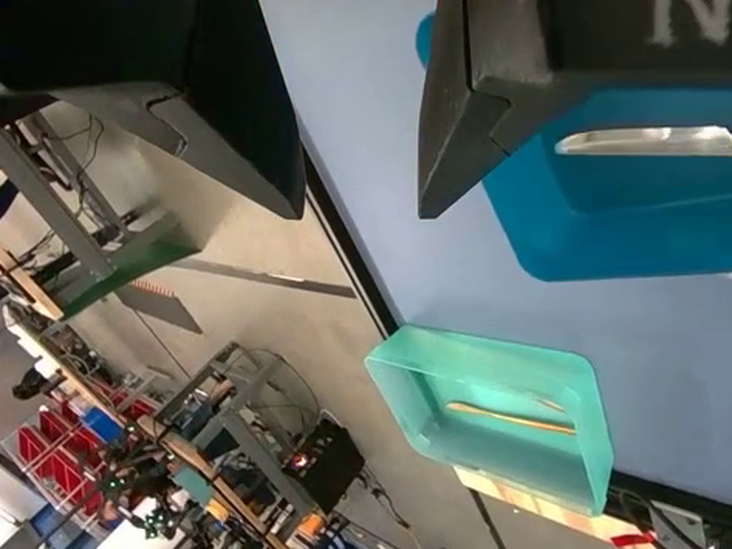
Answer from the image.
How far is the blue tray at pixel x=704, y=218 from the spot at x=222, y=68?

Around 32.8 centimeters.

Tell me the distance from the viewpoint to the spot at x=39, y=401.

Around 517.8 centimeters.

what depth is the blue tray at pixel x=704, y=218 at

Around 30.3 centimeters.

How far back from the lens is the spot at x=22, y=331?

Around 501.9 centimeters.

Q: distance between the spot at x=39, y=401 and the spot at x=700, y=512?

Around 599.8 centimeters.

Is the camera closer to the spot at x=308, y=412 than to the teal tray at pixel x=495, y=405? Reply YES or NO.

NO.

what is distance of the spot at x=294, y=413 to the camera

Around 387.7 centimeters.

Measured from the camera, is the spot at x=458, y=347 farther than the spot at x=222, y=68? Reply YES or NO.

YES.

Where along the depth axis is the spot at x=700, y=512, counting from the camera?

Around 48.0 centimeters.

